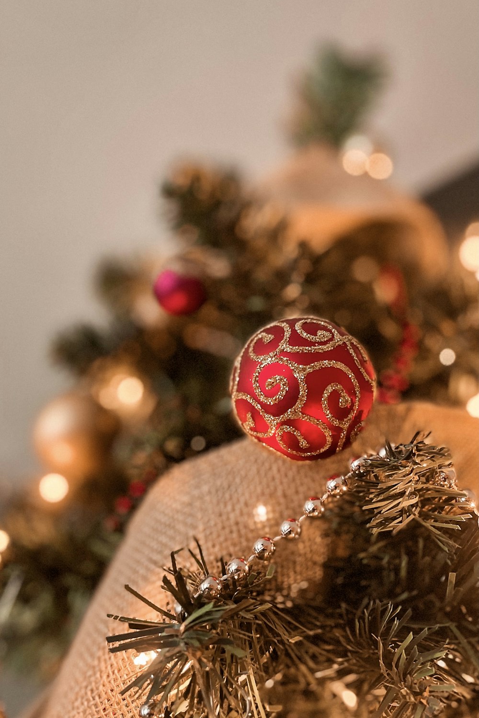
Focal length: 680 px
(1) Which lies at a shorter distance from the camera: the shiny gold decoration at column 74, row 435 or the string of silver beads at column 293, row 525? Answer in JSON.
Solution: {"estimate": "string of silver beads"}
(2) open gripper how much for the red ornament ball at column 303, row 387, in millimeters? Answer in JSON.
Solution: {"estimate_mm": 60}
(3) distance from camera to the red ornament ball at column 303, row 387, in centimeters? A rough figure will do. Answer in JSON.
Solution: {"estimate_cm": 29}
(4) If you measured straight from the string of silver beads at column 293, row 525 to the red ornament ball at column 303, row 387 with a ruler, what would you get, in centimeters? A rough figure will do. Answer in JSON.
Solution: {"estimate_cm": 6}
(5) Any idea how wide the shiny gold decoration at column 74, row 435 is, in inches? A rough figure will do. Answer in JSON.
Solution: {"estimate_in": 2}
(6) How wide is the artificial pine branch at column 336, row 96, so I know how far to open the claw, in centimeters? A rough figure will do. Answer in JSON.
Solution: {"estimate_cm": 7}
